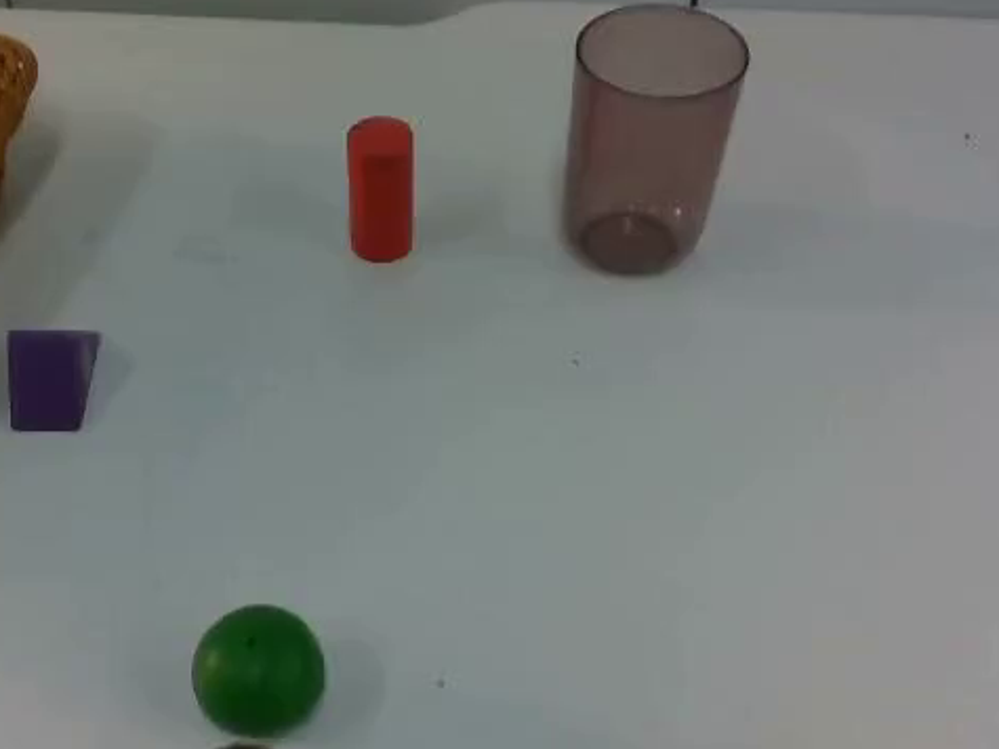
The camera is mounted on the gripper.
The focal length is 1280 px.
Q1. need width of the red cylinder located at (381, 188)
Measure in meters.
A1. 0.029 m

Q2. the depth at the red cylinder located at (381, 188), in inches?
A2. 22.0 in

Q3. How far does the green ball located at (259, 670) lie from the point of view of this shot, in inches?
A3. 16.3 in

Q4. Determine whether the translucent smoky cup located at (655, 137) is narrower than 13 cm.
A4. yes

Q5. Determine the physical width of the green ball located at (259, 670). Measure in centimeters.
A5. 4.4 cm

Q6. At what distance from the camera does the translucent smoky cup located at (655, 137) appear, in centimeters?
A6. 52.1 cm

